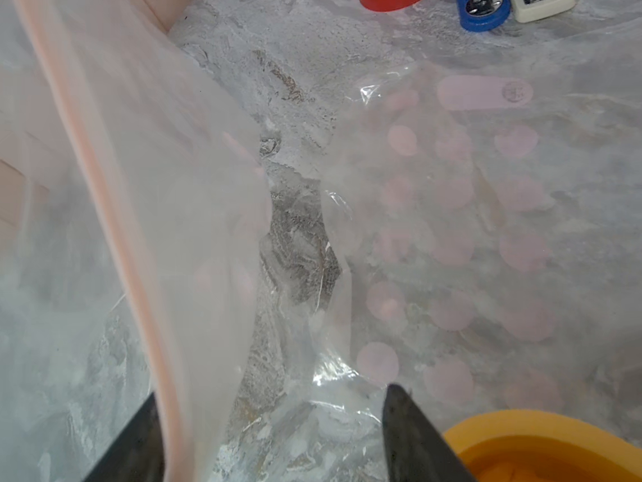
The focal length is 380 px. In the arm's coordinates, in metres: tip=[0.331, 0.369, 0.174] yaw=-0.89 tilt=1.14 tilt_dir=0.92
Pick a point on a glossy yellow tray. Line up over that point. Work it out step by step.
Glossy yellow tray: at (557, 471)
Spot straight below the gripper: (410, 450)
Gap right in the image ≈ 0.063 m
Gap up in the image ≈ -0.010 m
Image right, in the arm's axes = (cos(yaw), sin(yaw)) = (cos(-0.89), sin(-0.89)) = (0.629, -0.777)
Image up, in the arm's axes = (-sin(yaw), cos(yaw)) = (0.777, 0.629)
Move = gap right * image right + gap up * image up = 0.063 * (0.629, -0.777) + (-0.010) * (0.777, 0.629) = (0.032, -0.055) m
Goal = tip + move = (0.331, 0.369) + (0.032, -0.055) = (0.363, 0.314) m
Length of the move = sqrt(0.032^2 + (-0.055)^2) = 0.064 m
Lined up to begin with (within 0.02 m)? 0.064 >= 0.02, so no
